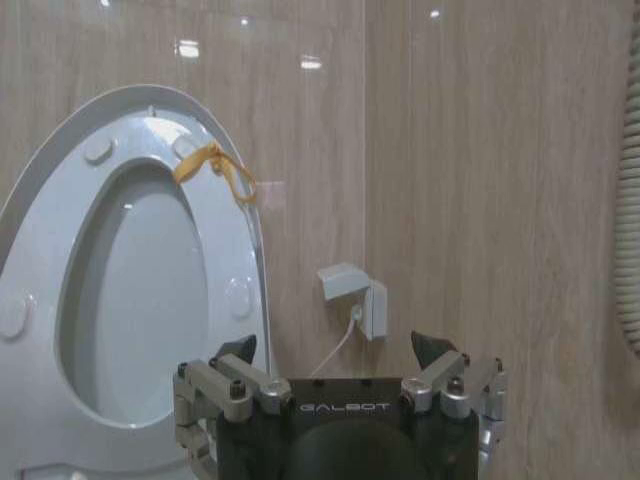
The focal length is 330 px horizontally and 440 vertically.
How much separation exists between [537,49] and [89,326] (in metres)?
0.671

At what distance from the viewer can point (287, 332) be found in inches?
32.20

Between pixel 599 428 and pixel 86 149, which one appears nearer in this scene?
pixel 599 428

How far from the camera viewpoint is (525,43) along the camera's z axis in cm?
39.1

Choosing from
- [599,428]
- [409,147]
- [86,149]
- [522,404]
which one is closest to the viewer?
[599,428]

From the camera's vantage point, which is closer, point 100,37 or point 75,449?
point 75,449

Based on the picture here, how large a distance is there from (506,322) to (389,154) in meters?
0.429

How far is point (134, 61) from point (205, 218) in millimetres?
464

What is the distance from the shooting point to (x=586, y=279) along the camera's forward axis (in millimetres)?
317

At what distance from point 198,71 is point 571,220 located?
78.6 cm

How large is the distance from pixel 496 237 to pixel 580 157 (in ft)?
0.420

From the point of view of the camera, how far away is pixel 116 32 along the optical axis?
0.754m

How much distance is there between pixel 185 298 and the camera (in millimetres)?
542

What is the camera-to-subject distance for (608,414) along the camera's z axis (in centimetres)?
29.8

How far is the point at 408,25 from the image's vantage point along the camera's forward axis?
2.240 ft

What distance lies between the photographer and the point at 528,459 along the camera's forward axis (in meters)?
0.384

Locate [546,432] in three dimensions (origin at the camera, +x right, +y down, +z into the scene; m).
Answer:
(0.251, 0.158, 0.360)

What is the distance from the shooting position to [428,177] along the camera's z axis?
1.980 feet

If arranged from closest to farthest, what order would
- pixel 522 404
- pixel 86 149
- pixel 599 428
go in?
pixel 599 428, pixel 522 404, pixel 86 149

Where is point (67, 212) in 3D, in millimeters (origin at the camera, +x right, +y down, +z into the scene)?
(-381, -36, 481)

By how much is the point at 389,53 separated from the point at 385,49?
26mm

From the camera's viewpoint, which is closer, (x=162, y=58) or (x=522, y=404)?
(x=522, y=404)

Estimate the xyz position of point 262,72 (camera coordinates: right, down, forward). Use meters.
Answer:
(-0.153, -0.330, 0.828)
